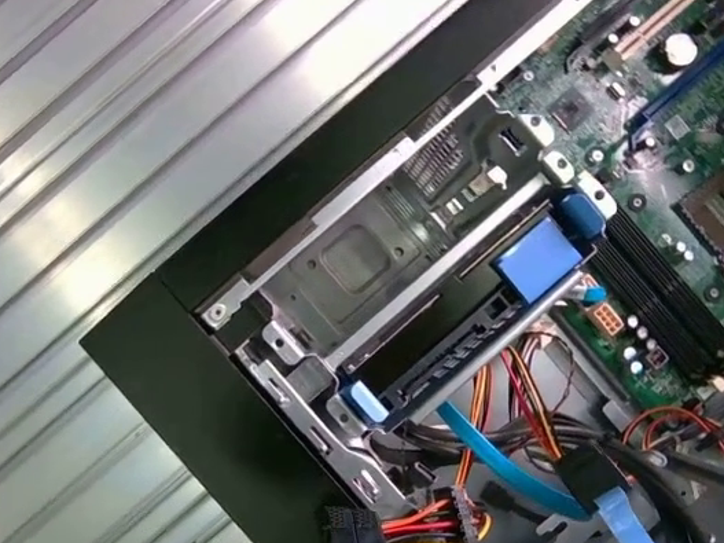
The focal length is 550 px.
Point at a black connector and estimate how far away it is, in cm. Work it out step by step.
Position in the image: (590, 474)
Edges: (571, 490), (611, 462)
Apparent size = √((611 - 571)² + (490 - 462)²) = 49 px
True size ≈ 1.3 cm
Depth = focal length × true size / apparent size = 550 × 1.3 / 49 = 14.6 cm
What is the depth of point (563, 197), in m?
0.20
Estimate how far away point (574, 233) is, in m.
0.20
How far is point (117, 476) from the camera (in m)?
0.36
